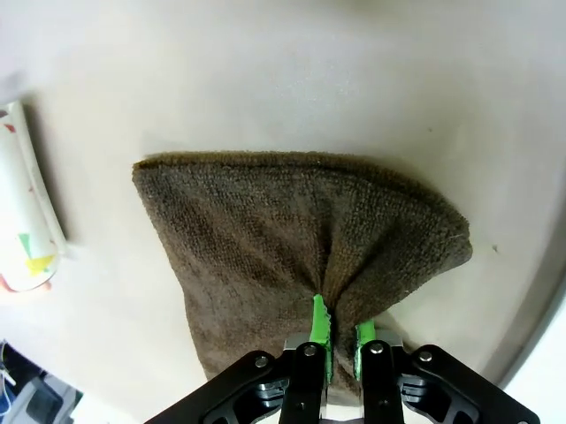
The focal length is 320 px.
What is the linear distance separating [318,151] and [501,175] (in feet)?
0.239

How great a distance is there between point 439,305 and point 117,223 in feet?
0.578

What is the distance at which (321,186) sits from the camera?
0.117 meters

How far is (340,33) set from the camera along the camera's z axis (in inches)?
3.75

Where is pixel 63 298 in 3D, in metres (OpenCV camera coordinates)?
(-0.193, 0.068, 0.240)

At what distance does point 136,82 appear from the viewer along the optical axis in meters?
0.122

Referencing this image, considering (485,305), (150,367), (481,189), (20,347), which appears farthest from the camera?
(20,347)

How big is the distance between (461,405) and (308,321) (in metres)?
0.087

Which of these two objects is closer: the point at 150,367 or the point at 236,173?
the point at 236,173

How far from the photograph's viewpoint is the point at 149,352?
0.775 ft

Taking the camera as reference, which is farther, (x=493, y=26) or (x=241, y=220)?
(x=241, y=220)

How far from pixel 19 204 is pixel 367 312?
18.9 centimetres

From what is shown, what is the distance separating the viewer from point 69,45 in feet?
0.389

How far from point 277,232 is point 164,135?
65 millimetres

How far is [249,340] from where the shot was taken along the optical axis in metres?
0.169

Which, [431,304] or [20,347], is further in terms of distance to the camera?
[20,347]

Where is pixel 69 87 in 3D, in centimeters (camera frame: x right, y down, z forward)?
(-10.7, -6.9, 13.1)

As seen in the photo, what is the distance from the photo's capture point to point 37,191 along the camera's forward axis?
0.499ft

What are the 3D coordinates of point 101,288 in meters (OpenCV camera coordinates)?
(-0.129, 0.048, 0.208)

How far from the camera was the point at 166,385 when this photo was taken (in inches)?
10.41

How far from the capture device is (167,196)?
138mm

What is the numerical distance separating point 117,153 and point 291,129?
8.8 cm

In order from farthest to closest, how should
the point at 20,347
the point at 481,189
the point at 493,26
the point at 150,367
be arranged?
the point at 20,347, the point at 150,367, the point at 481,189, the point at 493,26
